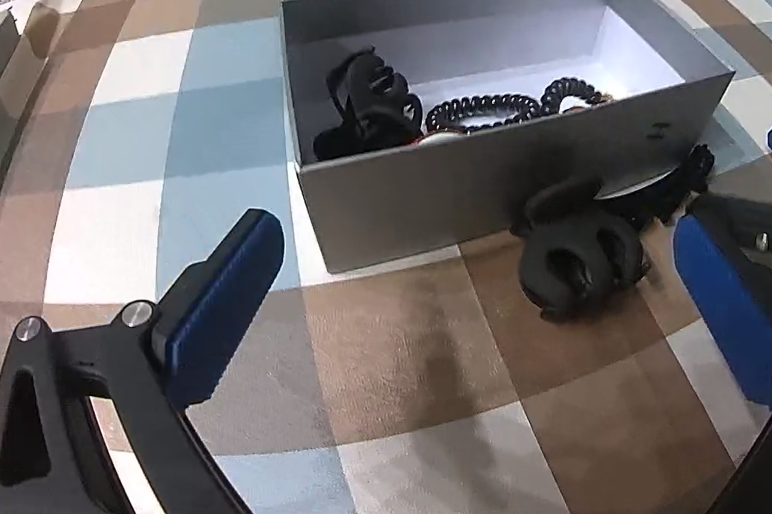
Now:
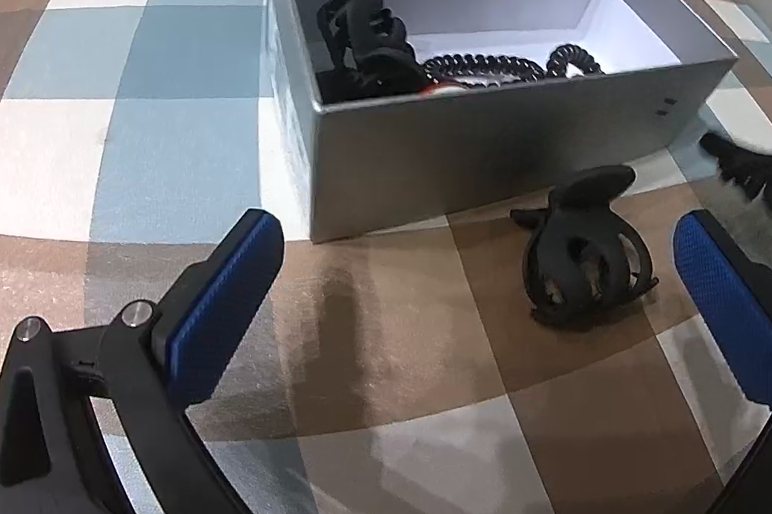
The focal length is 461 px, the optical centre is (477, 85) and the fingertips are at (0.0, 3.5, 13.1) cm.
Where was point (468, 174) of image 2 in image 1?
[472, 208]
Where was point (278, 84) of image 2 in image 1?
[295, 149]
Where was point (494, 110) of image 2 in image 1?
[485, 151]
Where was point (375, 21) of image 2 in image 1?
[376, 80]
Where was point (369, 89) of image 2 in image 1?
[368, 142]
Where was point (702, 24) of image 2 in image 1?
[698, 43]
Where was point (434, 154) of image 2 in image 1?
[433, 194]
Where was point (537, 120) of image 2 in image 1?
[531, 154]
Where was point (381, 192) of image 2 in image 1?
[390, 230]
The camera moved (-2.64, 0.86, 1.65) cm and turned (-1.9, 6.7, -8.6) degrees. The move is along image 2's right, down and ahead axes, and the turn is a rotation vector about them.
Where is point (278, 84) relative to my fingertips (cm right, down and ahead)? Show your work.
In image 1: (295, 149)
Lens distortion: small
Without the rotation = (295, 149) rotated by (1.9, -6.7, 8.6) degrees = (223, 103)
Shift in x = 223 - 278 = -55 px
Pixels from centre = 223 - 477 = -254 px
Depth = (focal length * move right - pixels from centre * move ahead) / shift = (461 * (-2.64) - (-254) * 1.65) / (-55) = (-1217.04 - (-419.1)) / (-55) = -797.94 / (-55) = 14.5 cm
Right of the camera ≈ -6.7 cm
Down from the camera ≈ 0.0 cm
From the fingertips = (right, down, depth) - fingertips = (-6.7, 0.0, 14.5) - (0.0, 3.5, 13.1) = (-6.7, -3.5, 1.4) cm
Between the fingers? no
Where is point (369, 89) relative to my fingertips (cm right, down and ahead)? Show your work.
In image 1: (368, 142)
Lens distortion: small
Without the rotation = (368, 142) rotated by (1.9, -6.7, 8.6) degrees = (303, 107)
Shift in x = 303 - 369 = -66 px
Pixels from centre = 303 - 477 = -174 px
Depth = (focal length * move right - pixels from centre * move ahead) / shift = (461 * (-2.64) - (-174) * 1.65) / (-66) = (-1217.04 - (-287.1)) / (-66) = -929.94 / (-66) = 14.1 cm
Right of the camera = (x - centre x) * depth / focal length = (369 - 477) * 14.1 / 461 = -3.3 cm
Down from the camera = (y - centre y) * depth / focal length = (89 - 85) * 14.1 / 461 = 0.1 cm
From the fingertips = (right, down, depth) - fingertips = (-3.3, 0.1, 14.1) - (0.0, 3.5, 13.1) = (-3.3, -3.4, 1.0) cm
Between the fingers? no
